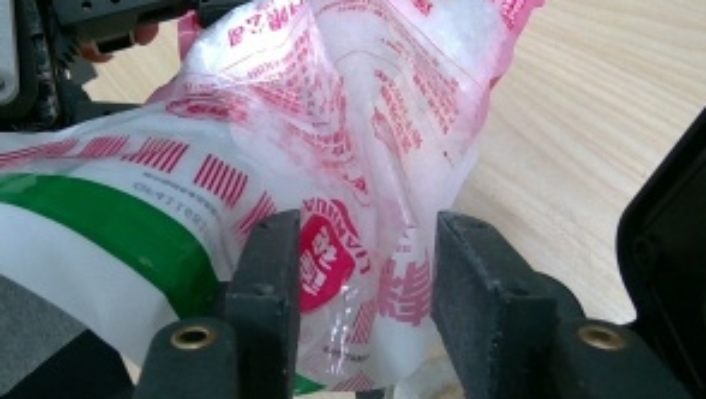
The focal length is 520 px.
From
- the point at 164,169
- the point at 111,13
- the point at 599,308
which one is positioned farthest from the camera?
the point at 599,308

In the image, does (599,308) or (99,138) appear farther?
(599,308)

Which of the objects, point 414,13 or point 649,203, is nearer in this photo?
point 649,203

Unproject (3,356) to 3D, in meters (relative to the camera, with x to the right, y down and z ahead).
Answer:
(-0.730, 0.328, 1.031)

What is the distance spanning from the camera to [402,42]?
0.158 metres

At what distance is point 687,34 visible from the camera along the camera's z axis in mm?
306

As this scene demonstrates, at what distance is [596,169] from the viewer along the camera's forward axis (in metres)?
0.275

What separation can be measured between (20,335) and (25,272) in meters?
1.185

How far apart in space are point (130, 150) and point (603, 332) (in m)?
0.103

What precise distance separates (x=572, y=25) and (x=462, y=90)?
0.675 feet

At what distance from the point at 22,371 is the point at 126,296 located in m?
1.149

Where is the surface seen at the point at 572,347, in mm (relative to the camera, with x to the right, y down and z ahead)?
(29, 19, 69)

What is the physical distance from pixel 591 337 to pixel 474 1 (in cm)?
13.1

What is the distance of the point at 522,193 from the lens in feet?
0.908

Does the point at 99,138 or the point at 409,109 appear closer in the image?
the point at 99,138

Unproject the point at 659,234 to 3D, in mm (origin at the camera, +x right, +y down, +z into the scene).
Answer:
(80, 9, 140)

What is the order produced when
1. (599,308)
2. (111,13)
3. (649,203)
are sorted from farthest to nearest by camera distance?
(599,308) > (111,13) > (649,203)

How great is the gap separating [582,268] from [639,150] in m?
0.073

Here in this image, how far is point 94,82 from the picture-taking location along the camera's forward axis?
1.354ft

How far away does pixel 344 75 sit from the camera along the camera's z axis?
14.9 centimetres

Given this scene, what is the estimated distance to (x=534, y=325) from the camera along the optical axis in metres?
0.074

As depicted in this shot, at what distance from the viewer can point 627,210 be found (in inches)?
5.74

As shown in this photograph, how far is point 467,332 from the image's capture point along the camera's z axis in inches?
3.40
